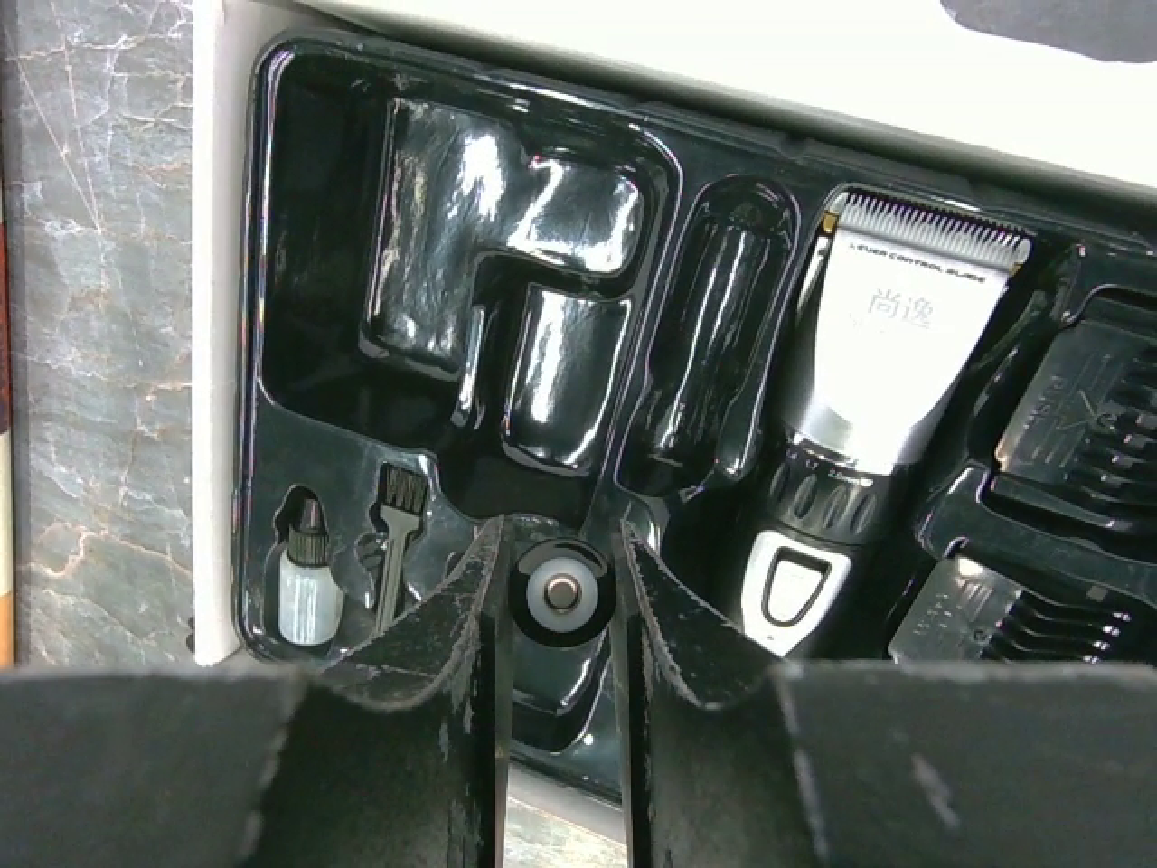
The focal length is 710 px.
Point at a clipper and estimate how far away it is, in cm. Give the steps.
Position in the image: (906, 279)
Endpoints: (741, 597), (939, 209)
Size in pixels = √((939 − 741)² + (597 − 209)²) = 436 px
True size ≈ 10.5 cm
Depth = focal length × true size / size in pixels = 710 × 10.5 / 436 = 17.1 cm
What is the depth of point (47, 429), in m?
0.308
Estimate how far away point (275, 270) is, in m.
0.189
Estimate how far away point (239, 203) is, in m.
0.179
